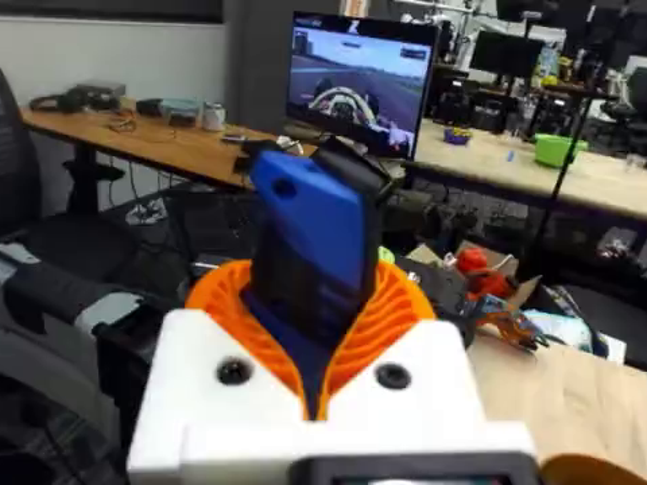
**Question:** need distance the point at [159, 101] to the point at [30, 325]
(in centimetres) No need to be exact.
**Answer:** 177 cm

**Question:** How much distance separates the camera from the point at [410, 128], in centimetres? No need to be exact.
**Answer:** 137 cm

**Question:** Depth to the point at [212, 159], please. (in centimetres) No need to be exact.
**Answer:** 165 cm

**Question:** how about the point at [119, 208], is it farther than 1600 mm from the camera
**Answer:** yes

